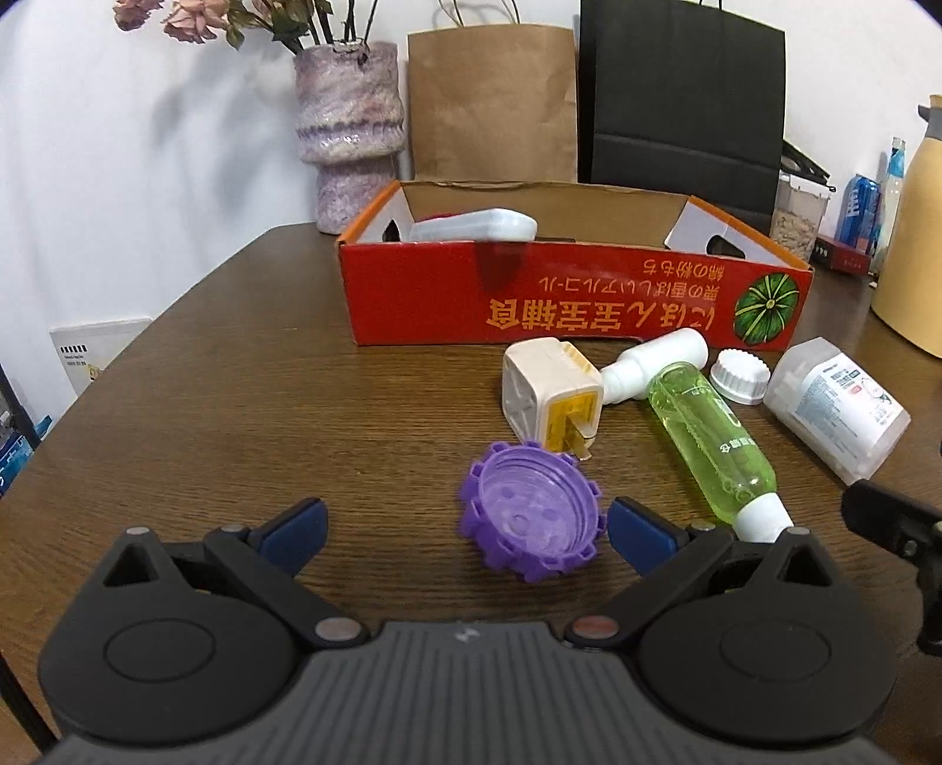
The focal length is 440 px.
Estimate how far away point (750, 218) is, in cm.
43.4
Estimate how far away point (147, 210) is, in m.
0.56
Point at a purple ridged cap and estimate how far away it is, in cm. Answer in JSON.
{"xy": [533, 511], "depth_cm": 14.6}
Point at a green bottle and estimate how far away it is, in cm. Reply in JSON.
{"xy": [710, 439], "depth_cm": 16.5}
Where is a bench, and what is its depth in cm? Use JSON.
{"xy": [236, 377], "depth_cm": 25.3}
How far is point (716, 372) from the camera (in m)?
0.24
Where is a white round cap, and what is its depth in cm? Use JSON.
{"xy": [739, 375], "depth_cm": 22.3}
